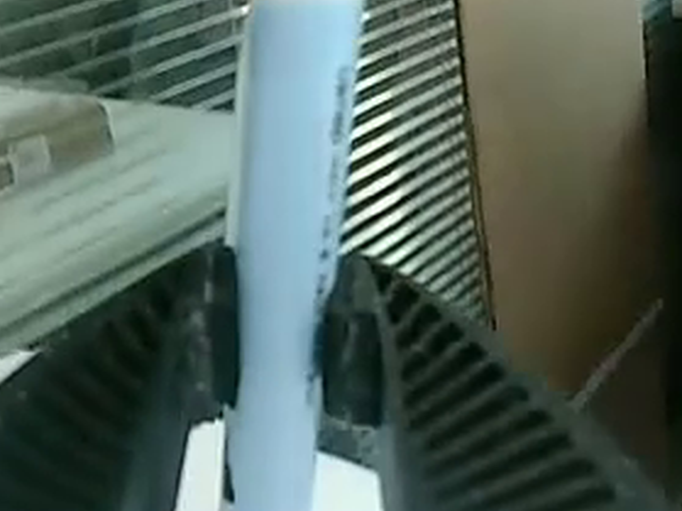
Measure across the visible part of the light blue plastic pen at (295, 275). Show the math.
Physical size: about 1.1 cm
Edges: (238, 270), (333, 279)
Apparent size = sqrt((333 - 238)^2 + (279 - 270)^2) = 95 px
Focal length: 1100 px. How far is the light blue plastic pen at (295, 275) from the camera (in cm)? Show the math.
Distance = focal length * physical size / apparent size = 1100 * 1.1 / 95 = 12.7 cm
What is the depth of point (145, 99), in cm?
88.8
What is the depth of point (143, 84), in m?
0.886
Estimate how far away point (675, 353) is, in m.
1.724
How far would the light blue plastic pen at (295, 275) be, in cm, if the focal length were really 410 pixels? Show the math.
Distance = focal length * physical size / apparent size = 410 * 1.1 / 95 = 4.7 cm
